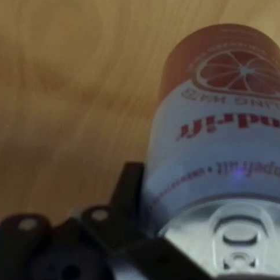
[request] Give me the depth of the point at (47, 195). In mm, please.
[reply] 445
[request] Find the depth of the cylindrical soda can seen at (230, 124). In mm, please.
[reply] 135
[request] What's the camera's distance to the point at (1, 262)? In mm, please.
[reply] 99
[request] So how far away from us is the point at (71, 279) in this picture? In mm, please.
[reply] 117
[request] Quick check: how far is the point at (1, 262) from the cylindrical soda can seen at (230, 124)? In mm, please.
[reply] 77
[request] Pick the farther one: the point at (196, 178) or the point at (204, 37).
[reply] point at (204, 37)
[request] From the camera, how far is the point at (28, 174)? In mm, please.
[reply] 447
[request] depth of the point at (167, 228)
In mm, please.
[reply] 128
